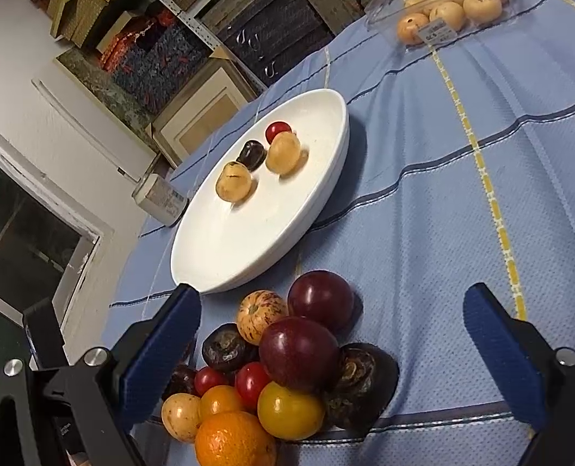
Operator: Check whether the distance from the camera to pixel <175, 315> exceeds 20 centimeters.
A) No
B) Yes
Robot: A
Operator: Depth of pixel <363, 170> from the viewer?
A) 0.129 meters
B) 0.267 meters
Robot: B
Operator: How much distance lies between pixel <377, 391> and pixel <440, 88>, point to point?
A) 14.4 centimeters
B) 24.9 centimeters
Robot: B
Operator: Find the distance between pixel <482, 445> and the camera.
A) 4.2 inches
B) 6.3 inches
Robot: A
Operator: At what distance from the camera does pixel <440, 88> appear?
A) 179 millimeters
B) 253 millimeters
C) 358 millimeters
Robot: B
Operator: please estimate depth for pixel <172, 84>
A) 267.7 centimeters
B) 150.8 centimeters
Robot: B
